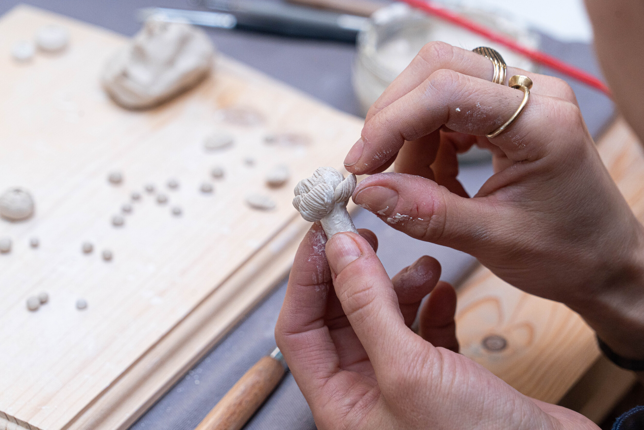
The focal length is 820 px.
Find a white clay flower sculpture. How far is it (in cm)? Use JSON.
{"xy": [326, 200], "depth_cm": 30.0}
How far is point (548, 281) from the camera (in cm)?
32.4
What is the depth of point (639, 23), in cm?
32.4
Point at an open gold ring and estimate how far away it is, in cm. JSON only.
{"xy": [523, 88], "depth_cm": 29.5}
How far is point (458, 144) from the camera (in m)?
0.36
